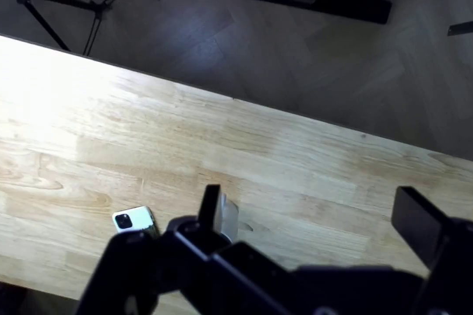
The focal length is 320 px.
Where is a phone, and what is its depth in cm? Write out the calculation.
Location: (137, 218)
Edges: (113, 221), (155, 221)
Size in pixels = 155 - 113 = 42 px
Actual size ≈ 8.2 cm
Distance = focal length · actual size / size in pixels = 320 · 8.2 / 42 = 62.5 cm
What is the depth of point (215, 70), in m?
1.22
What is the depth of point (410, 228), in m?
0.14
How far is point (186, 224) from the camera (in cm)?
11.6
